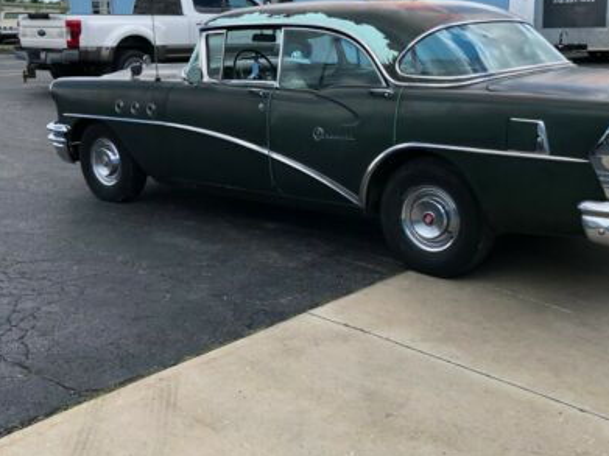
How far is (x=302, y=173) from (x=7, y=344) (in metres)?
2.22

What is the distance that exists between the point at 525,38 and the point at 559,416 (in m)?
3.10

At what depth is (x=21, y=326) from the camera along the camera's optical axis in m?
4.42

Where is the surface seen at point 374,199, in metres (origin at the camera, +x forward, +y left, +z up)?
(5.30, -0.45, 0.18)

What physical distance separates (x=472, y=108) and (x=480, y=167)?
1.10 ft

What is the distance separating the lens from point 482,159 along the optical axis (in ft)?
15.1

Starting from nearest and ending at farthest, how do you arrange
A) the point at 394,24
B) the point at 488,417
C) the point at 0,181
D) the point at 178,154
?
the point at 488,417 < the point at 394,24 < the point at 178,154 < the point at 0,181

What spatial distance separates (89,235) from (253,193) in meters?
1.27

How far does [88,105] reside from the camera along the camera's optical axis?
680 cm

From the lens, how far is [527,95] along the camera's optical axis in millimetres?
4489

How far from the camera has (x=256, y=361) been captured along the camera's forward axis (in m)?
3.99

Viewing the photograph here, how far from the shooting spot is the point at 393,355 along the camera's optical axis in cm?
408

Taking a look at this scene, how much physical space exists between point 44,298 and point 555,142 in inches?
118

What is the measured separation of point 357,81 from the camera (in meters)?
5.23

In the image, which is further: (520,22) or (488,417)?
(520,22)

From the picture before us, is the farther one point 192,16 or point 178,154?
point 192,16

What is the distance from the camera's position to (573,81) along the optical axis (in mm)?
4814

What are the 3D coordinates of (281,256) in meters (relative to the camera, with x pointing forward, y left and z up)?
(5.62, 0.16, -0.19)

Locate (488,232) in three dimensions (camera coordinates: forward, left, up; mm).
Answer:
(4860, -1081, -27)

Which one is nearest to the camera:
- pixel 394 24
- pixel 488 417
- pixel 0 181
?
pixel 488 417

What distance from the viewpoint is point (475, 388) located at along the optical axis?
12.3 ft

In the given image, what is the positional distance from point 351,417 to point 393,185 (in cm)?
196

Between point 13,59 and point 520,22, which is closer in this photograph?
point 520,22
